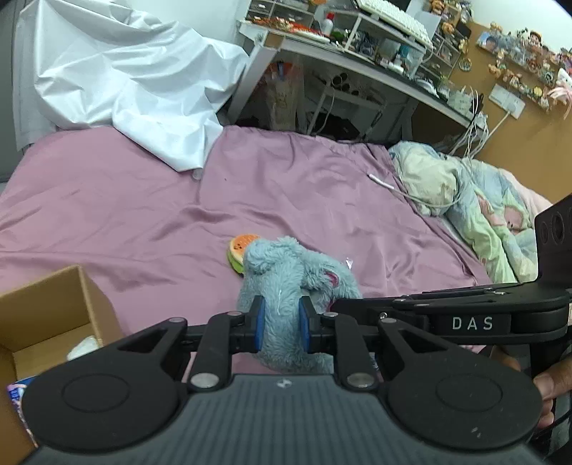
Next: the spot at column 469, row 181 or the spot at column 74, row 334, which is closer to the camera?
Should be the spot at column 74, row 334.
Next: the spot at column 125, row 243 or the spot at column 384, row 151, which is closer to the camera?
Should be the spot at column 125, row 243.
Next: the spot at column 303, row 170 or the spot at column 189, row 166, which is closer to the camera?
Should be the spot at column 189, row 166.
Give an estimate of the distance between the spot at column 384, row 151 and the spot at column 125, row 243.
Roughly 61.1 cm.
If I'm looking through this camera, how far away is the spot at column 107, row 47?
It's 45.0 cm away.
